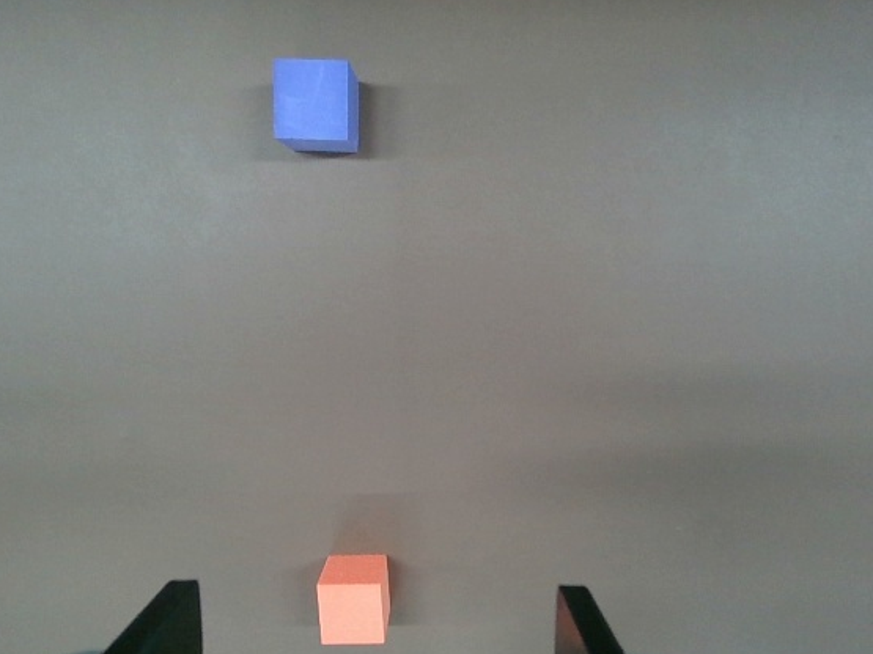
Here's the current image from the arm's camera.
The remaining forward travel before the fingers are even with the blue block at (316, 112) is 0.348 metres.
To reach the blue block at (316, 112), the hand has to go left.
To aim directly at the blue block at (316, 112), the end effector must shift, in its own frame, up.
